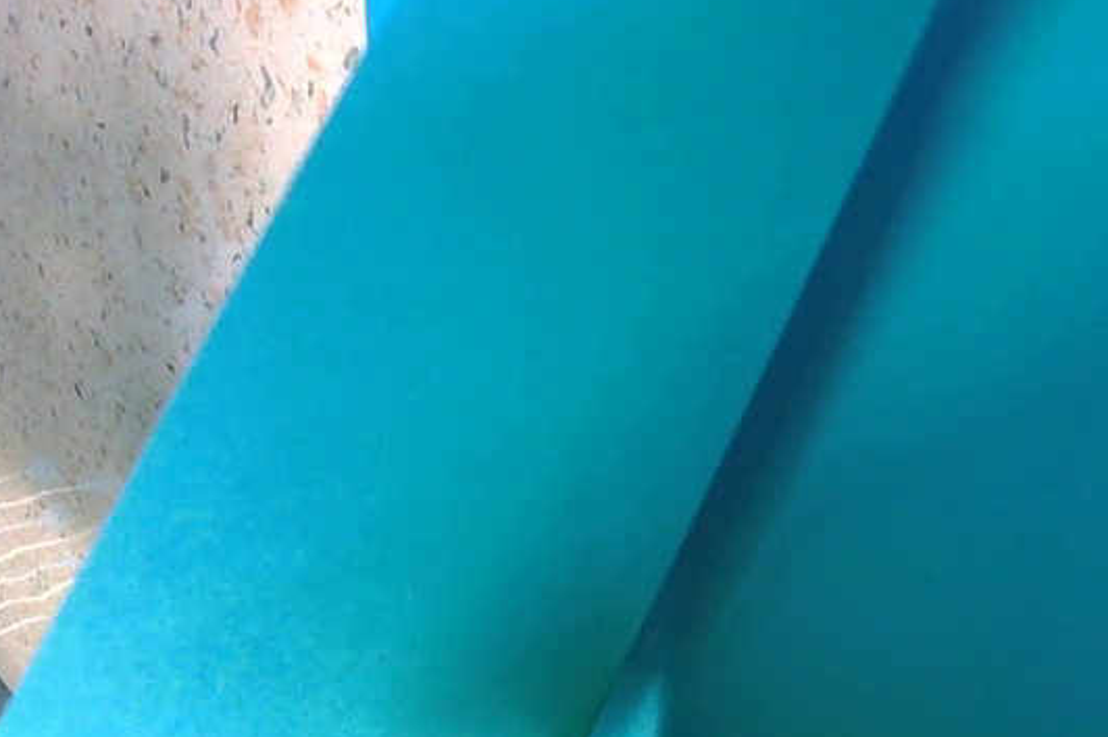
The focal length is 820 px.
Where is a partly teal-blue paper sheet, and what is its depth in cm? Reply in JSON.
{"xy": [384, 554], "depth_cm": 8.1}
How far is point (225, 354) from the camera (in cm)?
7.7
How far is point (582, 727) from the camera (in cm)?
8.3
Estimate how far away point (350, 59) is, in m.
0.096
